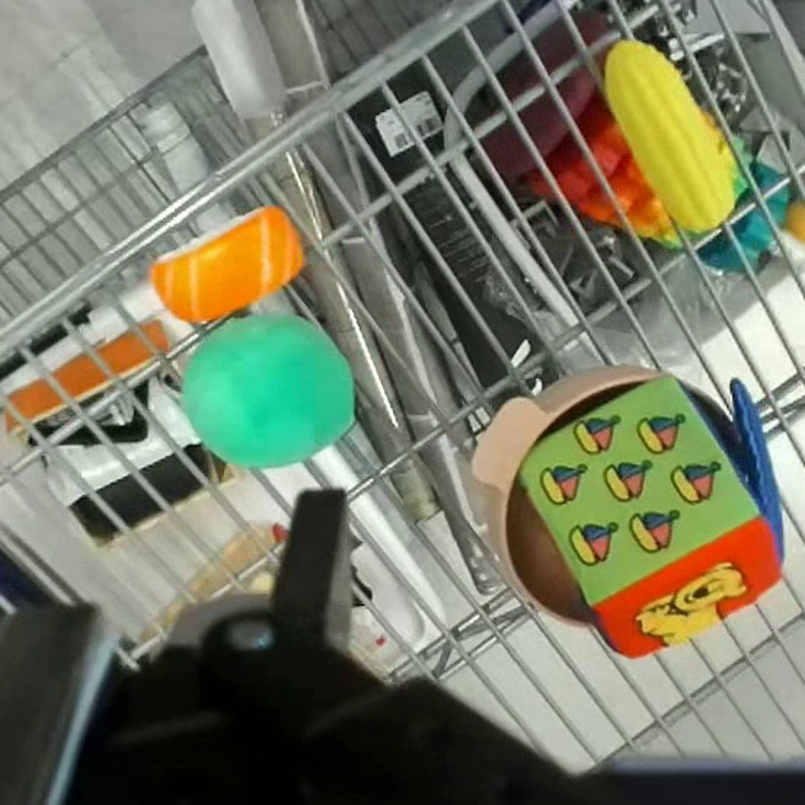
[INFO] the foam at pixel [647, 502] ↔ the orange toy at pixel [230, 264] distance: 19.0 centimetres
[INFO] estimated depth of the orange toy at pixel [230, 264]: 41.5 centimetres
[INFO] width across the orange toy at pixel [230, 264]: 3.1 centimetres
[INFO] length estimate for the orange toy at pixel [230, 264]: 6.0 centimetres
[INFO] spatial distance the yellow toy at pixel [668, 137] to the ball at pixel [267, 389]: 19.7 centimetres
